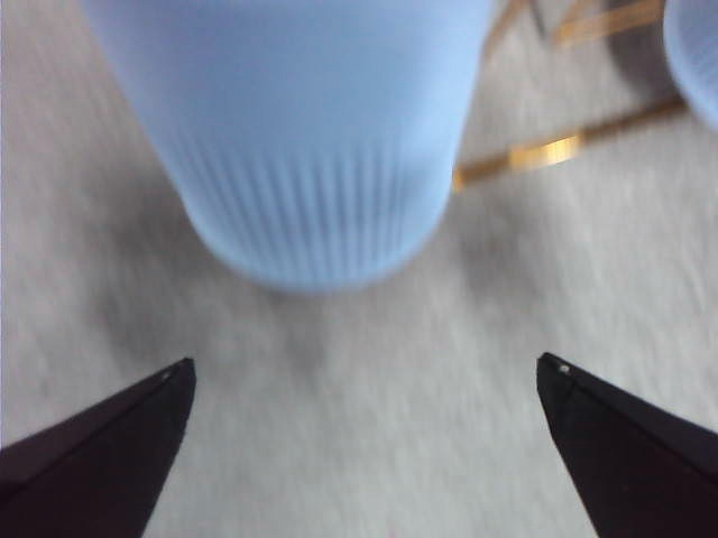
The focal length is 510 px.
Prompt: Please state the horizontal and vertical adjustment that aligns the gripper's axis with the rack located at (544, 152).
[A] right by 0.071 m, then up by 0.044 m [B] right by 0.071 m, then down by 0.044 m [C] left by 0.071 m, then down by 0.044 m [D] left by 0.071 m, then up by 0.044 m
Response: A

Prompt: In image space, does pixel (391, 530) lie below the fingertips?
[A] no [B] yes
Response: B

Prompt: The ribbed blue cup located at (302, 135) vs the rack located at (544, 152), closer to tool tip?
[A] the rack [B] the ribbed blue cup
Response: B

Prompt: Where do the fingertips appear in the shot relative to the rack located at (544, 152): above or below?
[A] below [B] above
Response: A

